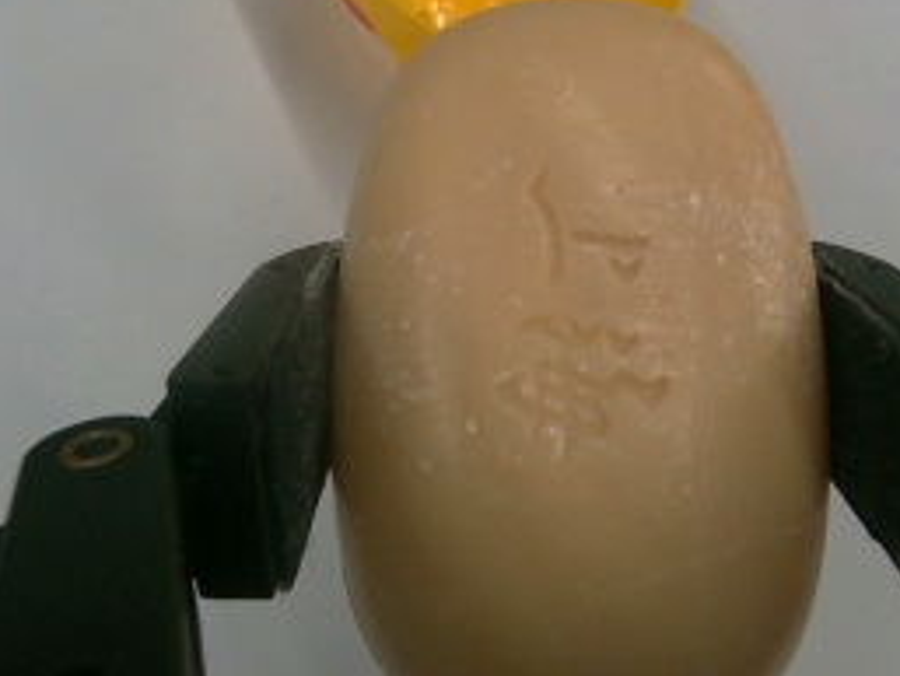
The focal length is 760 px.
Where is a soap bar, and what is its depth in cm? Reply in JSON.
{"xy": [583, 397], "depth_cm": 7.3}
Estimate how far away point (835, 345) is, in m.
0.08
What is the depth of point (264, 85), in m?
0.20
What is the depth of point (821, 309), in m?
0.09
